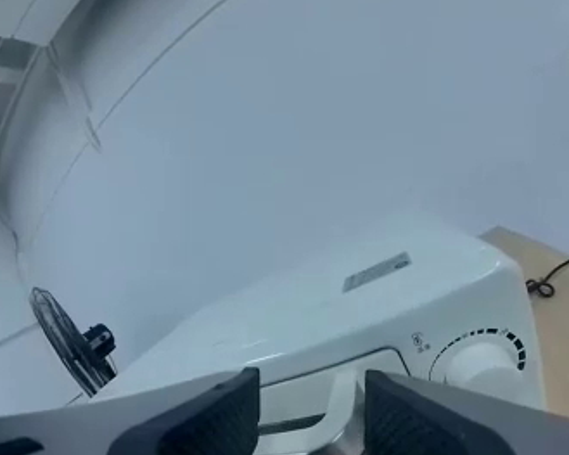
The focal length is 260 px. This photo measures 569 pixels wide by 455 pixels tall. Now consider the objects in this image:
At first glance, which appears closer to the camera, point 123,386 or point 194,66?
point 123,386

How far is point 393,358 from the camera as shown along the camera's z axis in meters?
0.12

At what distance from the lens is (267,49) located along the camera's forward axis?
984 millimetres

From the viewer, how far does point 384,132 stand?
895 millimetres

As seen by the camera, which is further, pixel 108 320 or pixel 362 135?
pixel 108 320

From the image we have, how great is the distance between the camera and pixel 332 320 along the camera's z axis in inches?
5.64

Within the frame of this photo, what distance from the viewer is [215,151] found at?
112.6cm

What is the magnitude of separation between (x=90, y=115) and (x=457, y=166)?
1.96 m

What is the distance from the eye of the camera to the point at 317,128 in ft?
3.19

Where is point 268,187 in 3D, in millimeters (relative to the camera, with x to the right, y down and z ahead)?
(-65, -165, 1073)

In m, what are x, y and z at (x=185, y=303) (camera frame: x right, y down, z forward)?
(-0.537, 0.405, 1.336)

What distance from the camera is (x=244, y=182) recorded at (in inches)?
43.48

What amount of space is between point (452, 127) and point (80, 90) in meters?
2.08

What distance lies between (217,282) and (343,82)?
3.422ft

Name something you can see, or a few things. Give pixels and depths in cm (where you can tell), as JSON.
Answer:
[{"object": "control knobs", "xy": [485, 358], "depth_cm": 9.4}, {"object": "handle", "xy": [305, 454]}]

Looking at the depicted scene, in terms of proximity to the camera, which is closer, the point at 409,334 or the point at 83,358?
the point at 409,334

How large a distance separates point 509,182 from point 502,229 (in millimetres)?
240

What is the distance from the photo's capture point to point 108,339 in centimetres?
111.5
